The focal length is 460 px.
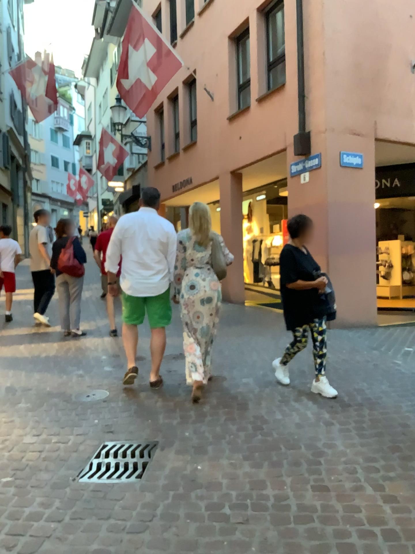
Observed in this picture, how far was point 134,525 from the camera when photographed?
6.94 ft

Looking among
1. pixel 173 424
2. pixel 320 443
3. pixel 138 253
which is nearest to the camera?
pixel 320 443

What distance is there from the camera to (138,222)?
401 cm

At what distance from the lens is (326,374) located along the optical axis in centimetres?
420

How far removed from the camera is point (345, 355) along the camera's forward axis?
4.79 metres

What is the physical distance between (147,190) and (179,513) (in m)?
2.73

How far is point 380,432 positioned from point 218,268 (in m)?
1.84

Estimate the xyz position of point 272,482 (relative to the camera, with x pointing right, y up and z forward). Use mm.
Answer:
(345, -1111, 2441)

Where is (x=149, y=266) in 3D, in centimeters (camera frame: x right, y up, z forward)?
(-49, 4, 400)

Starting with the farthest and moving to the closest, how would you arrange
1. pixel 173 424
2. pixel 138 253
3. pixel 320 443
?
pixel 138 253 > pixel 173 424 > pixel 320 443

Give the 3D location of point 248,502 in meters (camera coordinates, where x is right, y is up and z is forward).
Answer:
(0.20, -1.13, 2.27)

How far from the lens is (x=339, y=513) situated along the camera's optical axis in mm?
2156

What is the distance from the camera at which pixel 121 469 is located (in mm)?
2621

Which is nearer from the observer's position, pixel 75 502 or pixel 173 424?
pixel 75 502

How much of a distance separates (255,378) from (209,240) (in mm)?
1316

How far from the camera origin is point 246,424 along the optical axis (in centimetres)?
323

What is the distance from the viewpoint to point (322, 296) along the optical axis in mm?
3814

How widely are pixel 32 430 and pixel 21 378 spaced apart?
3.91ft

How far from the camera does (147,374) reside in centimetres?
412

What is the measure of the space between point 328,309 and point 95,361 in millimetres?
2482

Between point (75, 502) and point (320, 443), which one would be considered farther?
point (320, 443)

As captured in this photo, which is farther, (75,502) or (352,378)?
(352,378)

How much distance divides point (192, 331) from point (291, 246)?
111 centimetres
